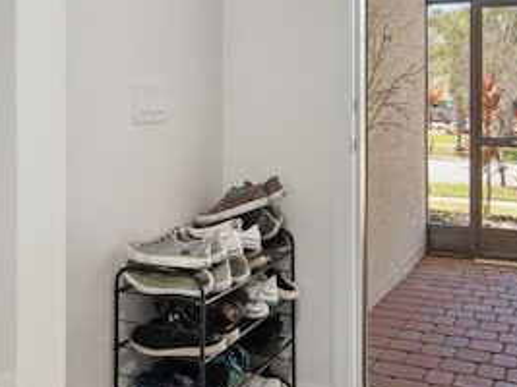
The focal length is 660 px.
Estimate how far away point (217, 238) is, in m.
2.012
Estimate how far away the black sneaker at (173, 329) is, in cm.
183.3
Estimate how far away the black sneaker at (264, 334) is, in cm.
229.4
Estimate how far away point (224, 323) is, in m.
1.908
